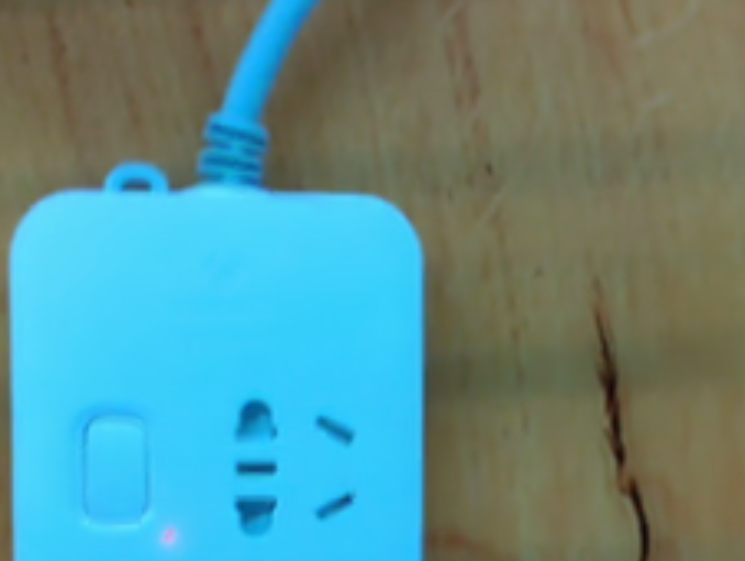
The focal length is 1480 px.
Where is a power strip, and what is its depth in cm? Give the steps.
Pixel: (215, 301)
Edges: (19, 546), (421, 548)
Size in pixels = sqrt((421 - 19)^2 + (548 - 546)^2) = 402 px
Physical size: about 7.2 cm
Distance = focal length * physical size / size in pixels = 1480 * 7.2 / 402 = 26.5 cm
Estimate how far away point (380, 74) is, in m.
0.295
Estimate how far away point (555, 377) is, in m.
0.300
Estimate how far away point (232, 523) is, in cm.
26.9
